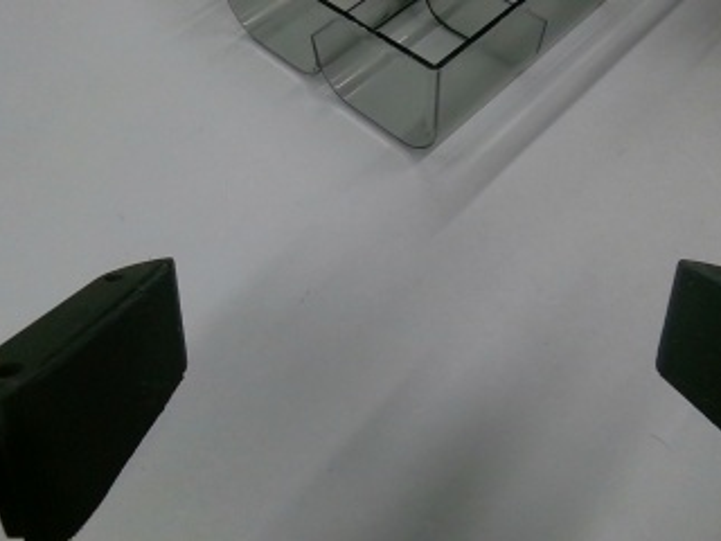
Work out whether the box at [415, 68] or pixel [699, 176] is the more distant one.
pixel [699, 176]
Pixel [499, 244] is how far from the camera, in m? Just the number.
0.165
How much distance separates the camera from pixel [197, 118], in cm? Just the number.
20.6
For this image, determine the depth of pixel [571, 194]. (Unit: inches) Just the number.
6.7
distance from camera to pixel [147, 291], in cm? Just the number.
8.0
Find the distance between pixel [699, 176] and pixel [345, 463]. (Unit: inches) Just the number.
6.2
